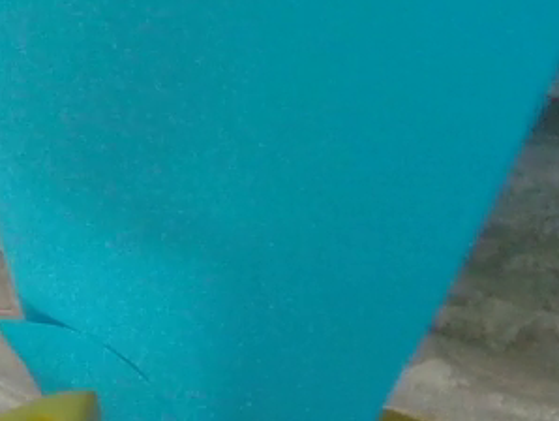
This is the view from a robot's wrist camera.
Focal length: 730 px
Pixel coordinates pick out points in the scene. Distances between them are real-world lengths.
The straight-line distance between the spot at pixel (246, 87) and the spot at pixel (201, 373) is 4.9 centimeters.
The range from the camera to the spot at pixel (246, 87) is 7.7 centimeters.
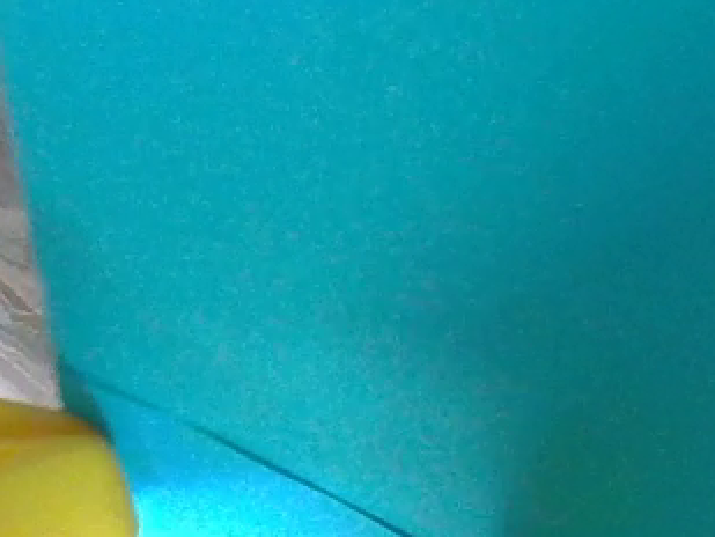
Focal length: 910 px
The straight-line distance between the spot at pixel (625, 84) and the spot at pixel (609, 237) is 1.2 centimeters.
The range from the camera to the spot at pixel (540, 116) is 7.1 centimeters.
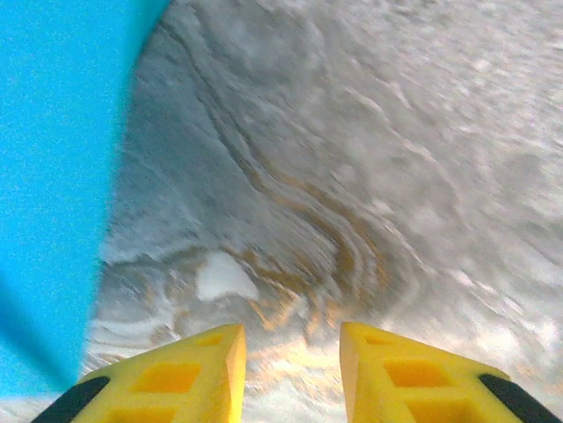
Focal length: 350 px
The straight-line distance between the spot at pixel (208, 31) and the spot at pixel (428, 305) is 11.0 centimeters.
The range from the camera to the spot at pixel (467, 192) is 10.3 centimeters.
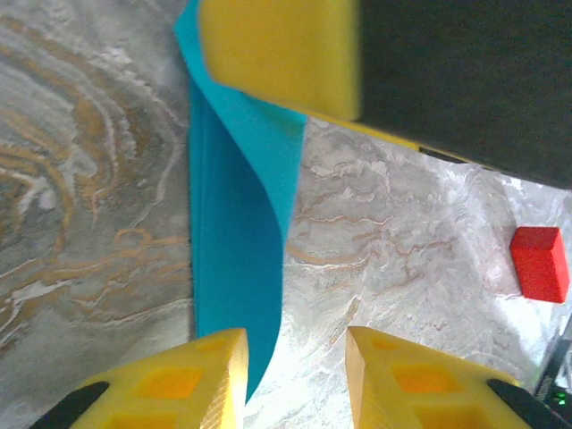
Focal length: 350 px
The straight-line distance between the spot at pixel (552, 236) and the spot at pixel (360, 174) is 21.4 centimeters.
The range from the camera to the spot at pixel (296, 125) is 13.0 centimeters.
